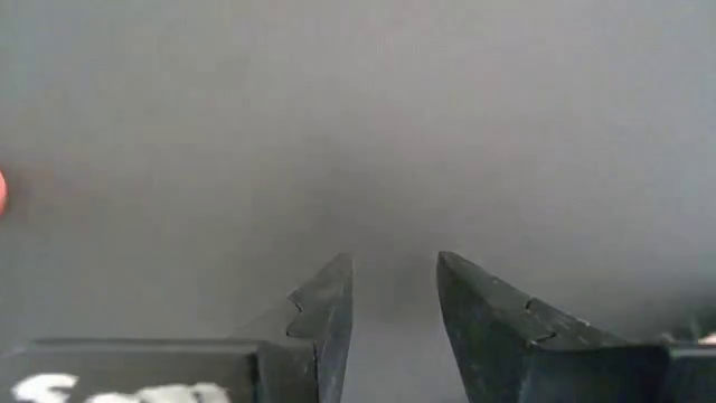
the spot at <105, 187> z distance from camera (centimetres) ... 12.7
the spot at <266, 184> depth (from camera) (centimetres) ... 13.0
the spot at <195, 77> z distance from camera (centimetres) ... 12.7
Distance (the spot at <143, 78>, the spot at <195, 77>) (centimetres) ... 1.8
sensor-to-spot at <426, 209> distance (centimetres) ... 13.3
